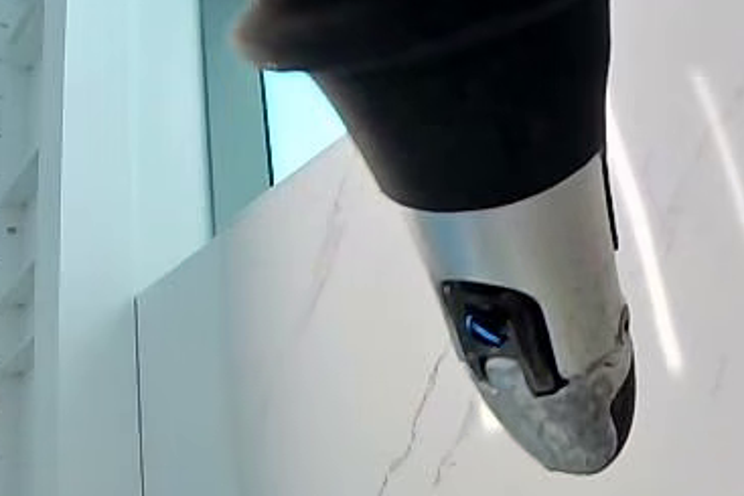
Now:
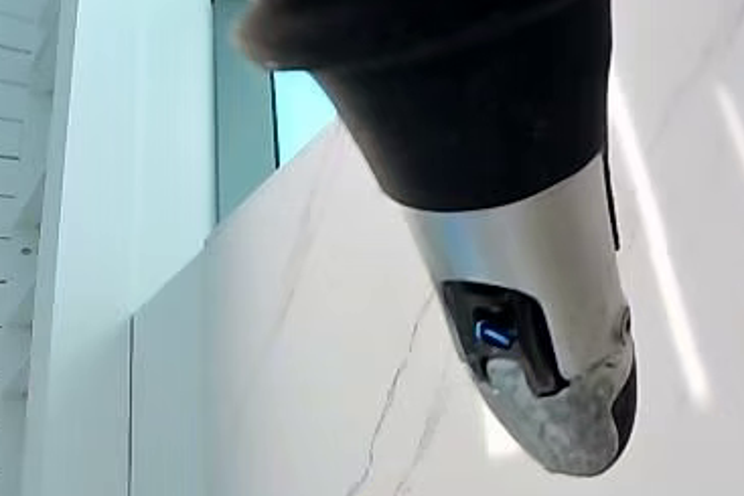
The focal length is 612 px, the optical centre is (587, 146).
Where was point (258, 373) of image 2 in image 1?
[294, 358]
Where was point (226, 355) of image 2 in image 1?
[257, 341]
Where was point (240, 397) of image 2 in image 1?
[275, 381]
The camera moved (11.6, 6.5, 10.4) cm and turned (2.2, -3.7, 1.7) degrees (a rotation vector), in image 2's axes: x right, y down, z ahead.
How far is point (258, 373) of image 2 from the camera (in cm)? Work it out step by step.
Same point in image 1: (294, 358)
Lens distortion: small
Corrected for the turn = (294, 358) rotated by (-2.2, 3.7, -1.7) degrees = (344, 386)
Parallax in x = 344 - 258 = 86 px
Pixels from centre = 344 - 587 = -243 px
Depth = (focal length · move right - pixels from centre · move ahead) / parallax = (612 · 11.6 - (-243) · 10.4) / 86 = (7099.2 - (-2527.2)) / 86 = 9626.4 / 86 = 111.9 cm
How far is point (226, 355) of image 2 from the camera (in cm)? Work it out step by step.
Same point in image 1: (257, 341)
Lens distortion: small
Corrected for the turn = (257, 341) rotated by (-2.2, 3.7, -1.7) degrees = (309, 370)
Parallax in x = 309 - 226 = 83 px
Pixels from centre = 309 - 587 = -278 px
Depth = (focal length · move right - pixels from centre · move ahead) / parallax = (612 · 11.6 - (-278) · 10.4) / 83 = (7099.2 - (-2891.2)) / 83 = 9990.4 / 83 = 120.4 cm
